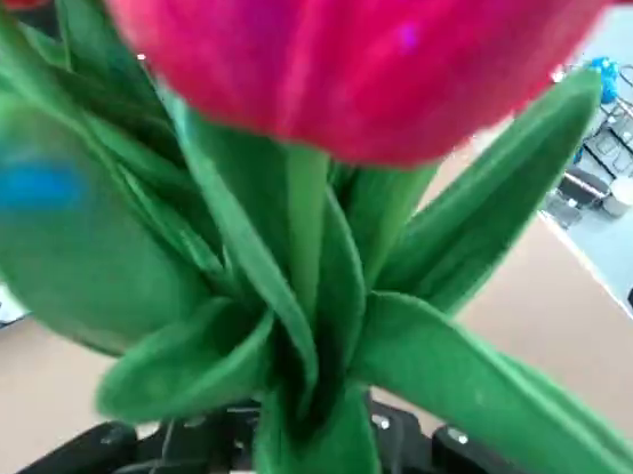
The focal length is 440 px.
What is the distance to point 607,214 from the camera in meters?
1.575

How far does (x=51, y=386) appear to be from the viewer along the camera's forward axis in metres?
0.563

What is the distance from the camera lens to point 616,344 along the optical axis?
0.539 meters

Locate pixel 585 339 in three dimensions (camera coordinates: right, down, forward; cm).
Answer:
(34.0, 13.0, 54.5)

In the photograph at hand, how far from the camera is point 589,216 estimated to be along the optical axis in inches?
62.07

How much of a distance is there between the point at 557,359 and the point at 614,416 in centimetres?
8.3

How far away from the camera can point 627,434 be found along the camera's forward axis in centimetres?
49.2

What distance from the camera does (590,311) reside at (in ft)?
1.838

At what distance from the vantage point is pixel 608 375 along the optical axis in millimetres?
523

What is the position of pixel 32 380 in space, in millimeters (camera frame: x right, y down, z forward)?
(-358, 182, 566)

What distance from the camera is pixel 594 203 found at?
158.9 centimetres

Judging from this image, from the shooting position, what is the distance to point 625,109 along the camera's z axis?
1718 millimetres

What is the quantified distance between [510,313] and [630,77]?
167.9cm

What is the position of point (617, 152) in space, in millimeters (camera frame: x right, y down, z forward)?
(1206, -339, 1715)

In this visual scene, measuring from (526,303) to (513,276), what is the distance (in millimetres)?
38

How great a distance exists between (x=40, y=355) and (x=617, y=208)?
1.792 meters
